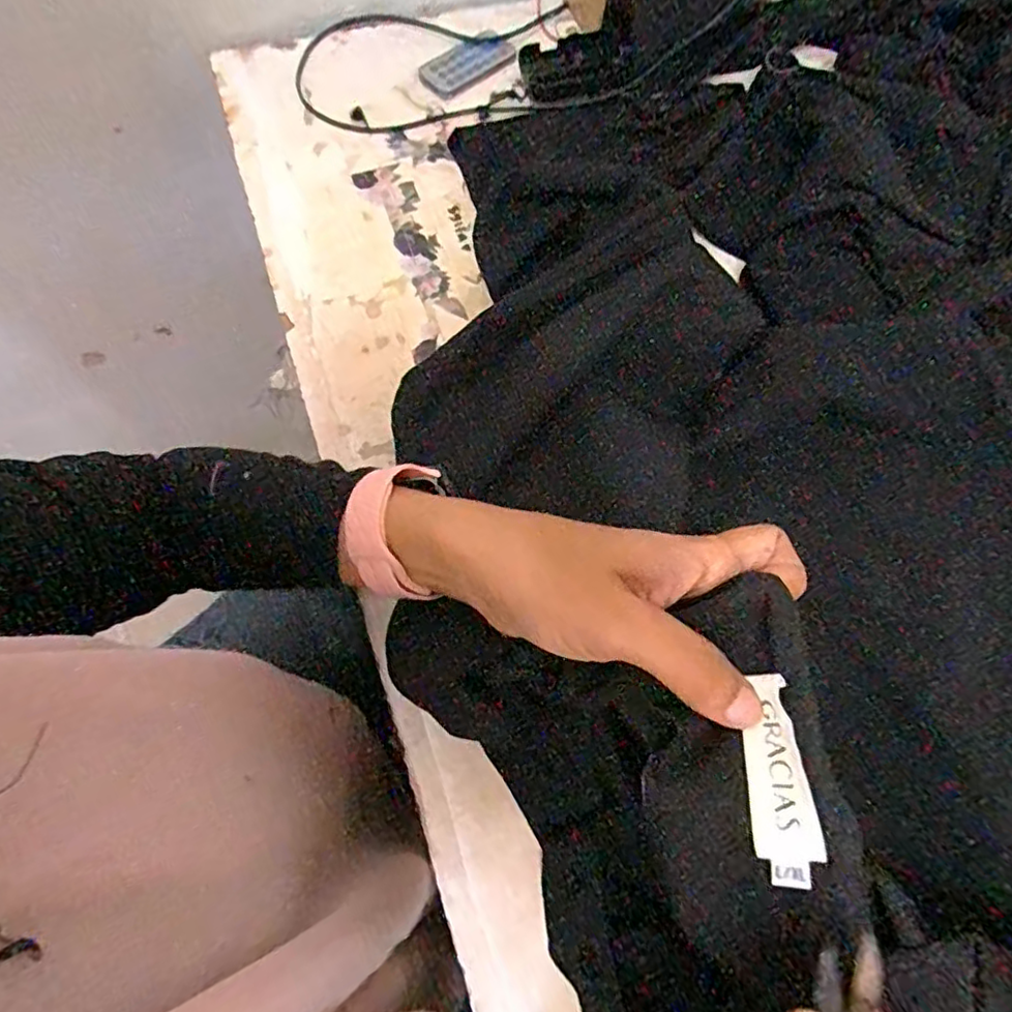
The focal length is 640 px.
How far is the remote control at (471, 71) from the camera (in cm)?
53.2
